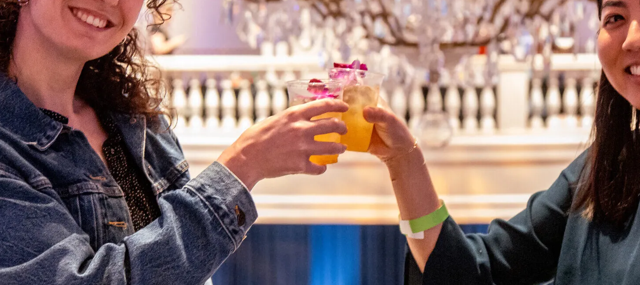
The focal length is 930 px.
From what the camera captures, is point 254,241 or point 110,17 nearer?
point 110,17

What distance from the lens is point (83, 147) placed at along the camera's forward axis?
1.30 metres

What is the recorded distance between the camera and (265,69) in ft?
26.5

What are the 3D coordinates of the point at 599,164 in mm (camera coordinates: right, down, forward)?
(457, 35, 1497)

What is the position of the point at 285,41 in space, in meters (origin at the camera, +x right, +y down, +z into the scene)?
(-0.16, -0.48, 4.49)

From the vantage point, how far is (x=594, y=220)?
4.78ft

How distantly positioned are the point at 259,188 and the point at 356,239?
4.57 ft

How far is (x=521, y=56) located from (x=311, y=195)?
3.74 meters

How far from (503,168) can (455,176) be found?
0.41 m

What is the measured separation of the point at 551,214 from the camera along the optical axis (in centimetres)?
160

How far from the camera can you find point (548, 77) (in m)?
7.22

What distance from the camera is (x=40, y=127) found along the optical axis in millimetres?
1247

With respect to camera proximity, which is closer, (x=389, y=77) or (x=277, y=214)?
(x=389, y=77)

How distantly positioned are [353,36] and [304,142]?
3.87m

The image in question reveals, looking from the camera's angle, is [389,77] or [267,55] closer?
[389,77]

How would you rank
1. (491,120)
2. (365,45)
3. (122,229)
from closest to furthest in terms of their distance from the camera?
1. (122,229)
2. (365,45)
3. (491,120)

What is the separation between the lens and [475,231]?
8861mm

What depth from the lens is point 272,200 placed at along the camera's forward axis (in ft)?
26.3

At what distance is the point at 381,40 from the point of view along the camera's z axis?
403 cm

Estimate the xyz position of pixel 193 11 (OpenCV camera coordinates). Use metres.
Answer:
(-1.44, -1.51, 10.82)

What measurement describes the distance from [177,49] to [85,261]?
30.7 feet

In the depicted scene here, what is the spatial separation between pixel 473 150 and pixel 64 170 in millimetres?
6596

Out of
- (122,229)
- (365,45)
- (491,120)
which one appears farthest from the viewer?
(491,120)
